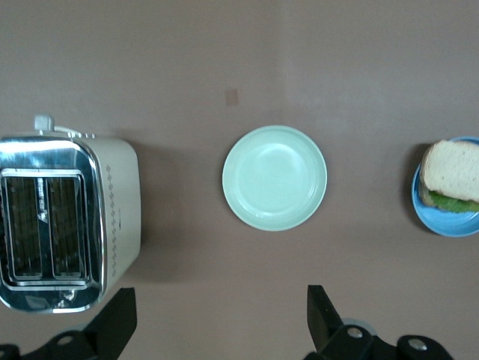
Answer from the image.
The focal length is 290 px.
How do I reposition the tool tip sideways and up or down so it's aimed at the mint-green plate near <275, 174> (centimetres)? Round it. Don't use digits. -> seven centimetres right and four centimetres up
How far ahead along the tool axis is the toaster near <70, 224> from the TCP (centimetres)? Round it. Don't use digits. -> twenty-five centimetres
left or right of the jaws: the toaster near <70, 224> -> left
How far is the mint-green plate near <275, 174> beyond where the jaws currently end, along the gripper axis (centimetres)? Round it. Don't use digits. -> forty-one centimetres
